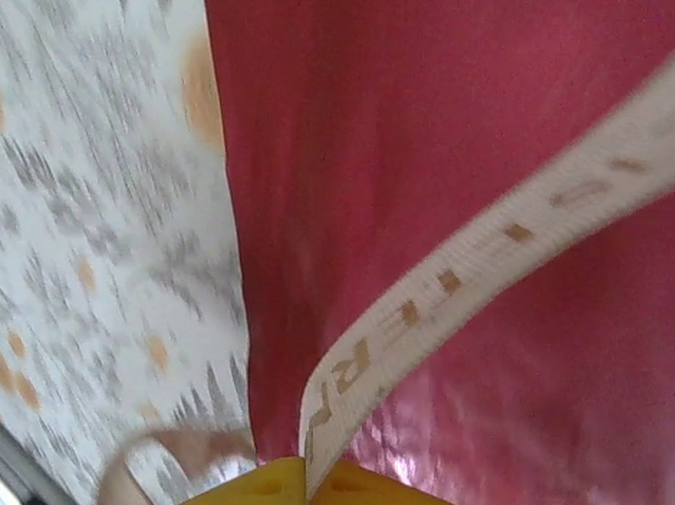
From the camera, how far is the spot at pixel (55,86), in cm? 24.0 centimetres.
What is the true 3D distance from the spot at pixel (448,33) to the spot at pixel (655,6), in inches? 1.5 inches.
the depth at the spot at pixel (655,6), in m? 0.102 metres.
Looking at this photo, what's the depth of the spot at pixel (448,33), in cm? 12.5 centimetres.
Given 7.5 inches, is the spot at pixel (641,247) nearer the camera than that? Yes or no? Yes.
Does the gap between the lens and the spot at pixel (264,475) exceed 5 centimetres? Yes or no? Yes.
